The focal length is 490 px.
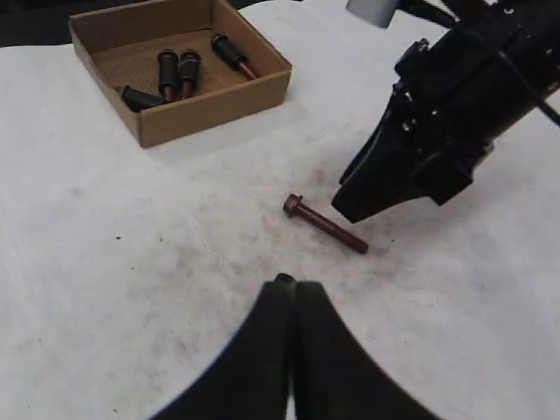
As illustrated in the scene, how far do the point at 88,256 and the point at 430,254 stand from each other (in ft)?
0.841

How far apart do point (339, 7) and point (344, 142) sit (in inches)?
10.05

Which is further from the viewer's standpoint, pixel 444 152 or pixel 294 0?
pixel 294 0

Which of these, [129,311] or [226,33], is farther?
[226,33]

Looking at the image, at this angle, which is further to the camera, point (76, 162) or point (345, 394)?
point (76, 162)

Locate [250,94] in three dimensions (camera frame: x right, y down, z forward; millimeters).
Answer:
(-27, -105, 445)

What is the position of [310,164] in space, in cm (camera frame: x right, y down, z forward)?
(2.7, -4.0, 43.9)

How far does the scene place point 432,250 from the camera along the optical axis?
1.313 feet

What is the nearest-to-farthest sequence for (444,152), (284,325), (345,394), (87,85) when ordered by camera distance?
(345,394) → (284,325) → (444,152) → (87,85)

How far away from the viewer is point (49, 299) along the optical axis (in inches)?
12.74

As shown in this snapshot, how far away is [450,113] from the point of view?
258mm

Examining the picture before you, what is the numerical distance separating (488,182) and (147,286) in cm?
31.7

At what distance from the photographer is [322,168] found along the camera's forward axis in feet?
1.438

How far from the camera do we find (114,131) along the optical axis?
1.396 feet

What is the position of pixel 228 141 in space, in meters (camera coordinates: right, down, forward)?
(-0.046, -0.061, 0.440)

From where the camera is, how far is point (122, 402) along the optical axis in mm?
293

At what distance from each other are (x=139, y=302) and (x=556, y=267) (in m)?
0.326

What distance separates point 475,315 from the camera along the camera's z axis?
367 millimetres

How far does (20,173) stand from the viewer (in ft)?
1.253

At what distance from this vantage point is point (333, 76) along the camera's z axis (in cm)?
53.0

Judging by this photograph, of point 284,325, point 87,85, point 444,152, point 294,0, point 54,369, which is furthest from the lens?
point 294,0

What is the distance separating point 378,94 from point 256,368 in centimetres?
47.9

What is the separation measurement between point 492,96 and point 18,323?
0.302 meters
